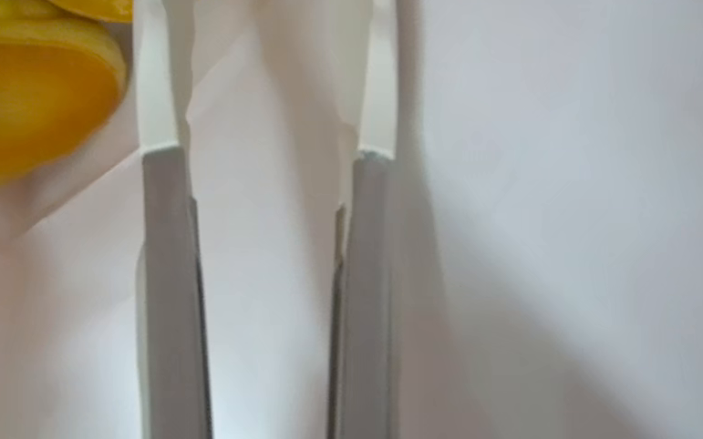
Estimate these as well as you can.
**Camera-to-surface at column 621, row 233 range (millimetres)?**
99 millimeters

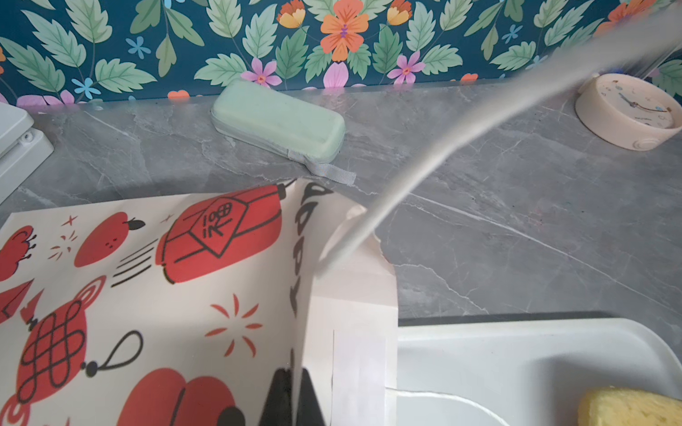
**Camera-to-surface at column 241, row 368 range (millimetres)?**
124 millimeters

